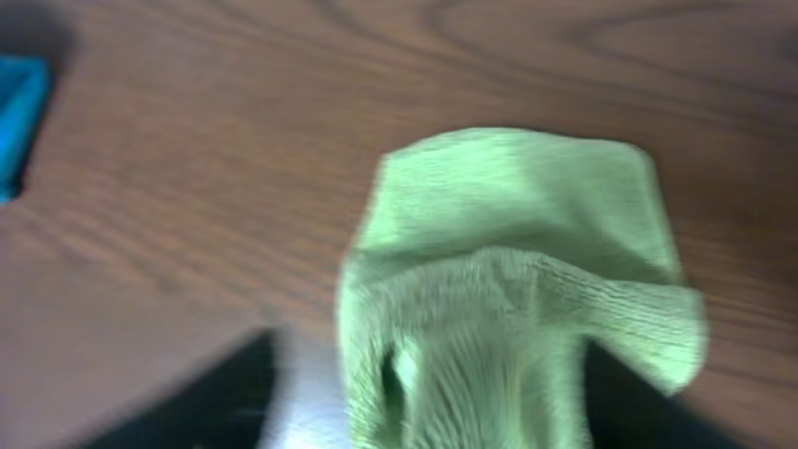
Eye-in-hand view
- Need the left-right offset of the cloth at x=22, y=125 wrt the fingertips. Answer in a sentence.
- Taken left-right from the claw, the cloth at x=22, y=125 is located 31.9 cm left.
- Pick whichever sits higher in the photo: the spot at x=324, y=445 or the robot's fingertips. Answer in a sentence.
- In the photo, the robot's fingertips appear higher than the spot at x=324, y=445.
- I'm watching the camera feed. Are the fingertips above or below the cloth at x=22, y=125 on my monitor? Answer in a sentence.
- In the image, the fingertips are below the cloth at x=22, y=125.
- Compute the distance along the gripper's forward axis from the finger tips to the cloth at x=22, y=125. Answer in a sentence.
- The forward offset of the cloth at x=22, y=125 from the gripper's fingertips along the tool axis is 26.1 cm.
